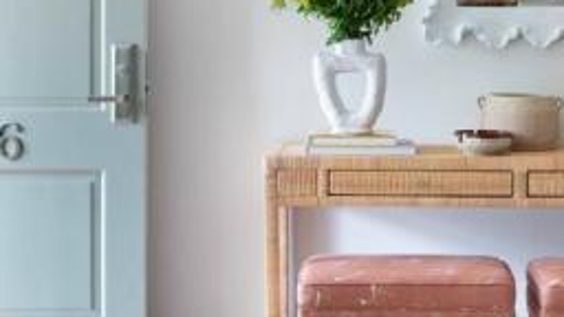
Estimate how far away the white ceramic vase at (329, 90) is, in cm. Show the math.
Edge pixels: (349, 40), (349, 134)
True span ≈ 29.0 cm
Span in pixels = 134 − 40 = 94 px
Focal length ≈ 1350 px
Depth = focal length × true span ÷ span in pixels = 1350 × 29.0 ÷ 94 = 416.5 cm
